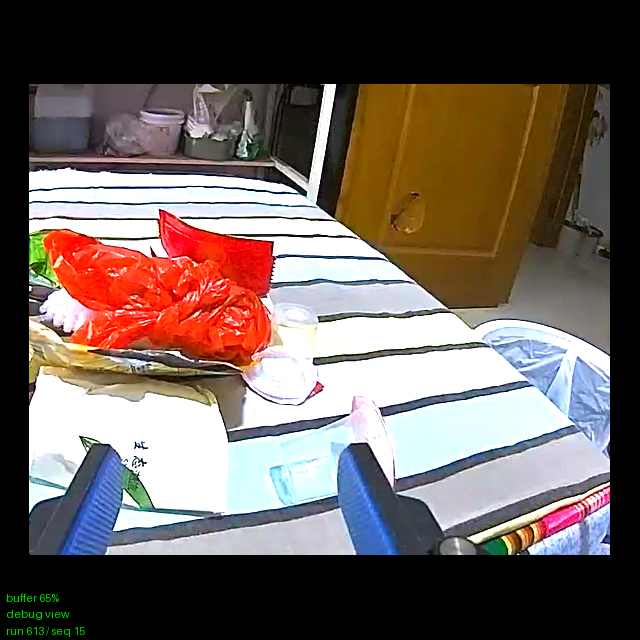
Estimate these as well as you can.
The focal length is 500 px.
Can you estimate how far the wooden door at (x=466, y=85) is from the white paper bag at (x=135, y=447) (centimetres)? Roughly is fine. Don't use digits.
One hundred forty centimetres.
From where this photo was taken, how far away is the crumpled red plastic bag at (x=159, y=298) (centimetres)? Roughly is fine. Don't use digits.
Twenty-three centimetres.
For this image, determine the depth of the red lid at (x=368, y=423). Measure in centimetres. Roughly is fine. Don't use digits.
Twenty-one centimetres.
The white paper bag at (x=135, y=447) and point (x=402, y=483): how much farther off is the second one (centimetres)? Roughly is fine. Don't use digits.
Five centimetres.
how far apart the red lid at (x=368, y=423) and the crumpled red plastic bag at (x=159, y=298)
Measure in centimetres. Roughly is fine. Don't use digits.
Twelve centimetres.
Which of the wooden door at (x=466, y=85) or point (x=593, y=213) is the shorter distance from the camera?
The wooden door at (x=466, y=85).
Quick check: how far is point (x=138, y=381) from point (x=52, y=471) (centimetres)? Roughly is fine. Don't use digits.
Six centimetres.
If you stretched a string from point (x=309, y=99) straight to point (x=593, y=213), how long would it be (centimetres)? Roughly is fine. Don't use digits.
Two hundred sixty-four centimetres.
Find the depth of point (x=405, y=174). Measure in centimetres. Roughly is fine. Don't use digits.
One hundred thirty-five centimetres.
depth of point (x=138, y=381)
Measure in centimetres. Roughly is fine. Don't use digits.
Twenty-one centimetres.
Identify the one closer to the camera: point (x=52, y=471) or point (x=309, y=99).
Point (x=52, y=471).
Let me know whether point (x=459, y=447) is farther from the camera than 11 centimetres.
Yes.
